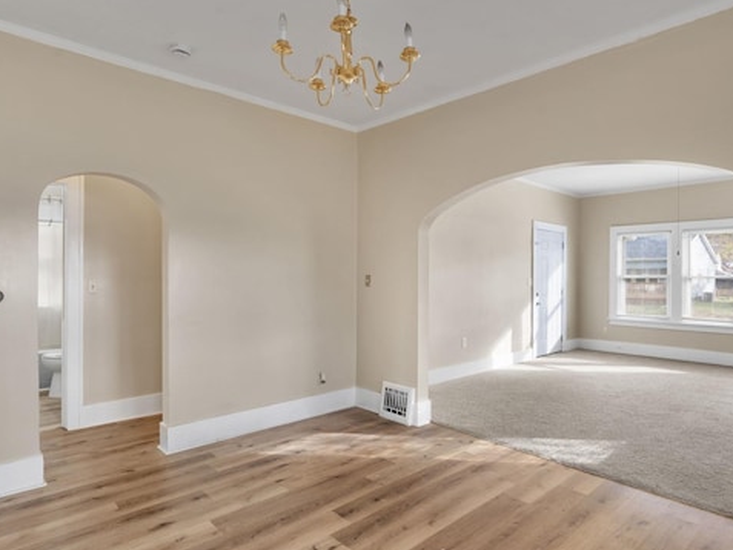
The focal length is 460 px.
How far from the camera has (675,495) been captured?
9.12 ft

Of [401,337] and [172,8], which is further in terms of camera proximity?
[401,337]

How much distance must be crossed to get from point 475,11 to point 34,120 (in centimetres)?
288

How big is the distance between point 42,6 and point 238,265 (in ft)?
6.80

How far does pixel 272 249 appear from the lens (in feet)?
14.0

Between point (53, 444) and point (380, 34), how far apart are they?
4006 millimetres

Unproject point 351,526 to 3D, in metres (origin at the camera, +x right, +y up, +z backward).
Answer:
(-0.08, -1.40, -2.59)

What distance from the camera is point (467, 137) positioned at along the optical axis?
3837mm

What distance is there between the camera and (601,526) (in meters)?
2.50

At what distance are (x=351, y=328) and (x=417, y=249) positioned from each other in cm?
116

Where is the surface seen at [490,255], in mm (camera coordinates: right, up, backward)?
(1820, 279, -6594)

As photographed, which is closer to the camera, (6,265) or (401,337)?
(6,265)

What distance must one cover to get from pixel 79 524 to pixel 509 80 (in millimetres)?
4041

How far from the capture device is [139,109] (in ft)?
11.7

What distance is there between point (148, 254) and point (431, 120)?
3016mm

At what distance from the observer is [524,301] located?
23.6 ft

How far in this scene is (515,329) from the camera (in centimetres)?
702

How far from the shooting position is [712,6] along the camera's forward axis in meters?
2.48

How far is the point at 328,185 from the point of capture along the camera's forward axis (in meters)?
4.64

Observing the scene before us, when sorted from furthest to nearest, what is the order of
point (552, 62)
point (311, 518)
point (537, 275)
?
point (537, 275) > point (552, 62) > point (311, 518)

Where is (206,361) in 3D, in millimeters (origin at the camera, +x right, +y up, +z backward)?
(-1287, -707, -3875)

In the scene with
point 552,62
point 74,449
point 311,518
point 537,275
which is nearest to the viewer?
point 311,518

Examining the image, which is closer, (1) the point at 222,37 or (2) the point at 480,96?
(1) the point at 222,37
